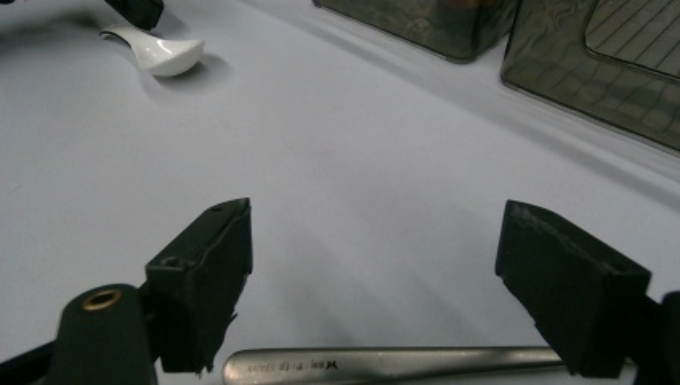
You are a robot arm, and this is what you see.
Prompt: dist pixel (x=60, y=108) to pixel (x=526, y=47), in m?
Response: 0.284 meters

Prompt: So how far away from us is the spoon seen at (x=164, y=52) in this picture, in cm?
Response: 22.4 centimeters

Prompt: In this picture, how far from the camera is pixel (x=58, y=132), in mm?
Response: 212 millimeters

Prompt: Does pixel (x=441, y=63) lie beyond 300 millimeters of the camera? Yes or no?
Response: no

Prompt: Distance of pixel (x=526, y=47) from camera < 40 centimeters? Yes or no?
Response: yes

